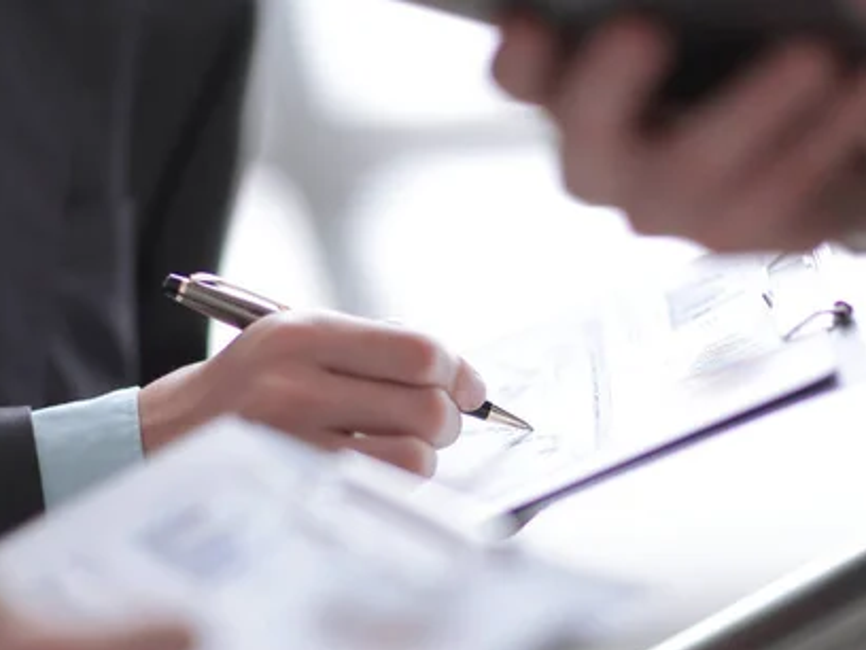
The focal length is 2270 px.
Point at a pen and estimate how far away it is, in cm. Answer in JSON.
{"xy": [257, 309], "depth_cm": 83.7}
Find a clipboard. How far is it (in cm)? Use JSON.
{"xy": [644, 377], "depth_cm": 77.1}
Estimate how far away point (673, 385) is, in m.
0.751
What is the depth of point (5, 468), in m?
0.807
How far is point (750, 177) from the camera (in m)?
0.584
